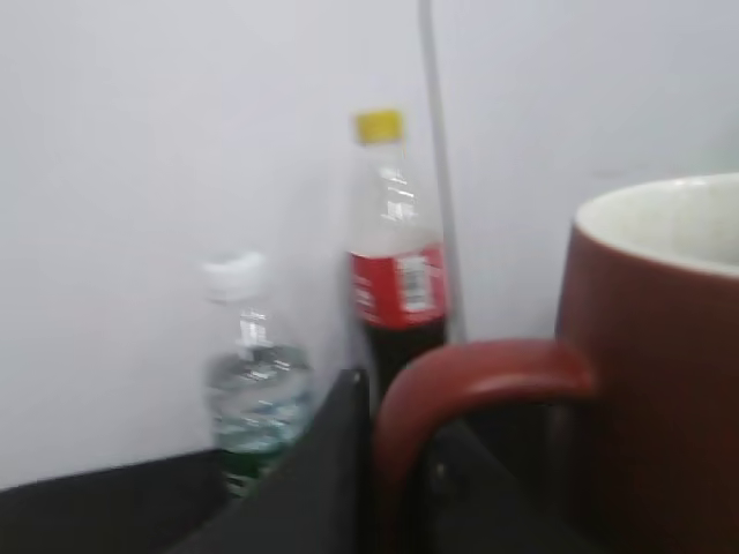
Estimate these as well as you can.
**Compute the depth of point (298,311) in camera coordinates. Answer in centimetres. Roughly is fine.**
~43 cm

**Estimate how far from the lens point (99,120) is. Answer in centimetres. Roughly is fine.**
~39 cm

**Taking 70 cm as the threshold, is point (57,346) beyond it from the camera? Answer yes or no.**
no

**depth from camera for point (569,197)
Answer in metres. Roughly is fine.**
~0.45 m

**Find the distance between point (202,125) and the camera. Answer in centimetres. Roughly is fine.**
~40 cm

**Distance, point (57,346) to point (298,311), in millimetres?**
~174 mm

